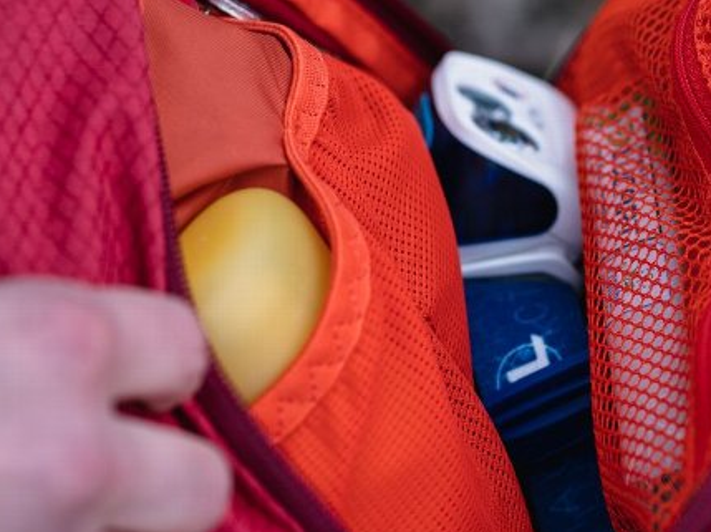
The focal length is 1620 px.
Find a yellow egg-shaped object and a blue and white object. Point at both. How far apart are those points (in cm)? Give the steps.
Yellow egg-shaped object: pixel (256, 282), depth ≈ 35.3 cm
Blue and white object: pixel (506, 168), depth ≈ 43.9 cm
Difference in the image plane ≈ 7.1 cm
Depth difference = 43.9 − 35.3 = 8.6 cm
Total distance = √(difference in the image plane² + depth difference²) = √(7.1² + 8.6²) = 11.2 cm
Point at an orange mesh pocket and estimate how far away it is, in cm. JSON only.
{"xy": [695, 179], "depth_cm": 40.1}
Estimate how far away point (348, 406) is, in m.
0.35
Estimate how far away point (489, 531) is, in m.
0.38
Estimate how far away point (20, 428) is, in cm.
26.9
